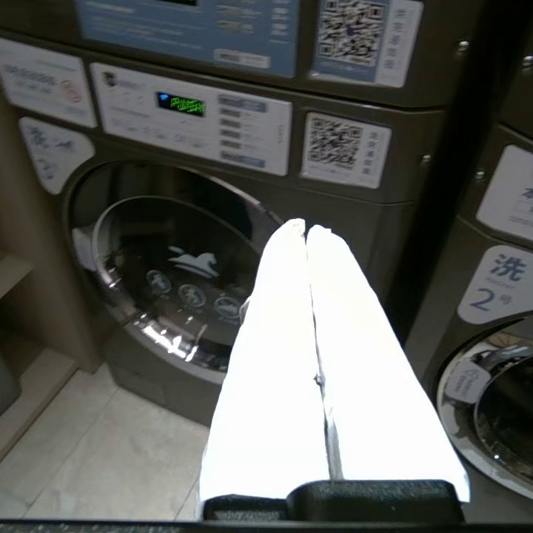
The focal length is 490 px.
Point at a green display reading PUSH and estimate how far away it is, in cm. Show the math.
Location: (189, 106)
Endpoints: (157, 99), (203, 109)
Apparent size = sqrt((203 - 157)^2 + (109 - 99)^2) = 47 px
True size ≈ 6.3 cm
Depth = focal length * true size / apparent size = 490 * 6.3 / 47 = 65.7 cm
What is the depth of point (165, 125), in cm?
64.7
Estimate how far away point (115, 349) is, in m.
1.19
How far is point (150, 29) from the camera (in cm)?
55.6
